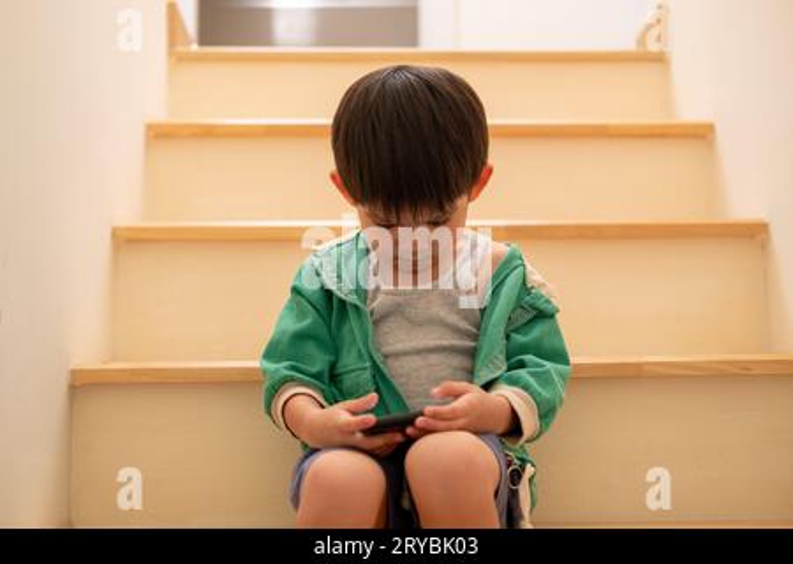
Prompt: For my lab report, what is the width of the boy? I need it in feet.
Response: 1.1

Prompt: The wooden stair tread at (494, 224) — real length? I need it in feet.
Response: 3.2

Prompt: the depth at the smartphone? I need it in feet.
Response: 5.3

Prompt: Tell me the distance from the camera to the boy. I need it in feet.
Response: 5.8

